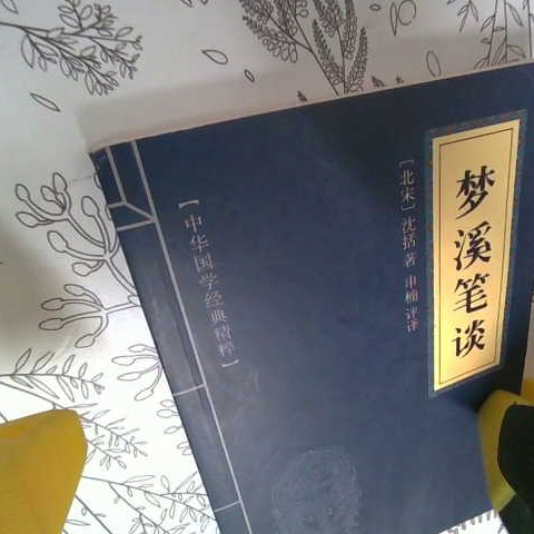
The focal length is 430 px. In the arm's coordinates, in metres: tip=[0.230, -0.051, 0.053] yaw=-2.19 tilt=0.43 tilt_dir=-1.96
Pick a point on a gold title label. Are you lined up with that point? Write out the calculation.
Gold title label: at (473, 256)
Going straight down, the gripper lands at: (252, 355)
Gap right in the picture ≈ 0.075 m
Gap up in the picture ≈ 0.019 m
Picture right, in the arm's axes = (cos(yaw), sin(yaw)) = (cos(-2.19), sin(-2.19)) = (-0.580, -0.814)
Picture up, in the arm's axes = (-sin(yaw), cos(yaw)) = (0.814, -0.580)
Move = gap right * picture right + gap up * picture up = 0.075 * (-0.580, -0.814) + 0.019 * (0.814, -0.580) = (-0.028, -0.072) m
New position = tip + move = (0.230, -0.051) + (-0.028, -0.072) = (0.202, -0.123) m
Length of the move = sqrt((-0.028)^2 + (-0.072)^2) = 0.077 m
Lined up (within 0.02 m)? 0.077 >= 0.02, so no
